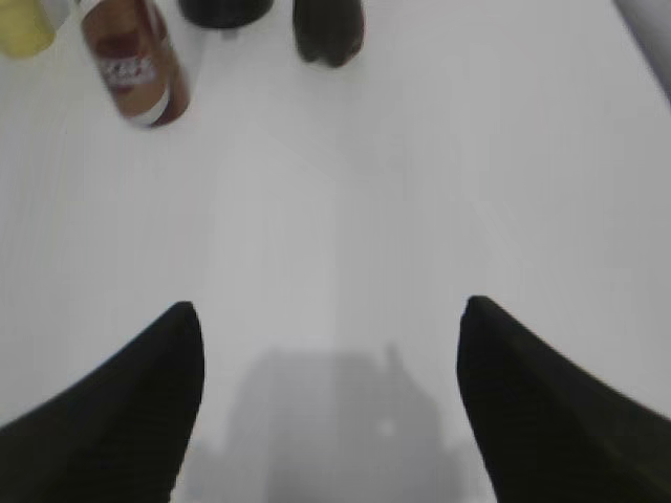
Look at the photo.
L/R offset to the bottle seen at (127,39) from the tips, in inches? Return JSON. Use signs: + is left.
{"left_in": 4.6}

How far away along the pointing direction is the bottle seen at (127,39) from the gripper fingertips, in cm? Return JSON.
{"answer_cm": 23.2}

